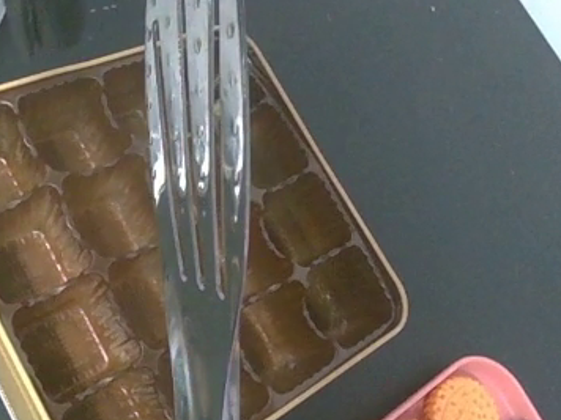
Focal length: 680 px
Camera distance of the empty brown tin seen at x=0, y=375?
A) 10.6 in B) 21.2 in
A

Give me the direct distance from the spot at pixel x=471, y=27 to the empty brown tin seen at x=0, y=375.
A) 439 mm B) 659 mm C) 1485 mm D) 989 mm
A

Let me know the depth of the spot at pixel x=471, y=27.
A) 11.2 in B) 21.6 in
B

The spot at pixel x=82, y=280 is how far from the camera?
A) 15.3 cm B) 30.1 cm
B

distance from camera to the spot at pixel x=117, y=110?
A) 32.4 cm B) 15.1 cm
A

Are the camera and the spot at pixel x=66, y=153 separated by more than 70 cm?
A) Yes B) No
B

